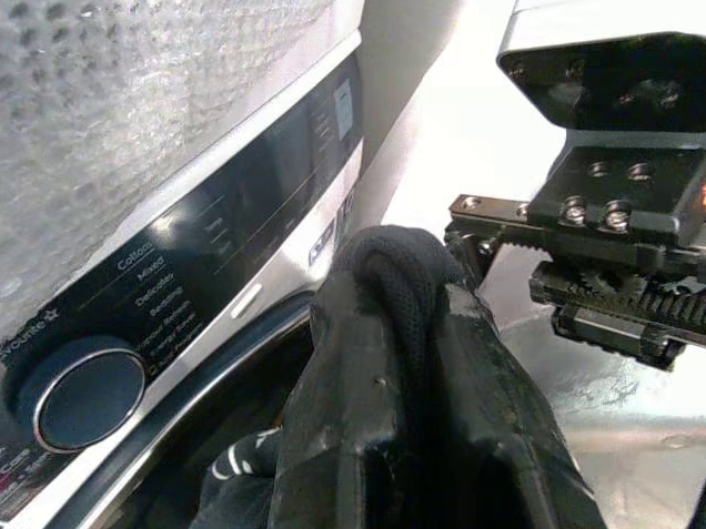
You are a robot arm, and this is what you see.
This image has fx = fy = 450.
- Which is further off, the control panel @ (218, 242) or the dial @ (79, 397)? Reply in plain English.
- That's the control panel.
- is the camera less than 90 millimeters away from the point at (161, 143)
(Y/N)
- N
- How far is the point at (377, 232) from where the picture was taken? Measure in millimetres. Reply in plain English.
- The point at (377, 232) sits about 87 millimeters away.
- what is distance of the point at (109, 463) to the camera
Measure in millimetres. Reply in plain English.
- Somewhere near 277 millimeters.
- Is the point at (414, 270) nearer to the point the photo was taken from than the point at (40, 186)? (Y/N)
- Y
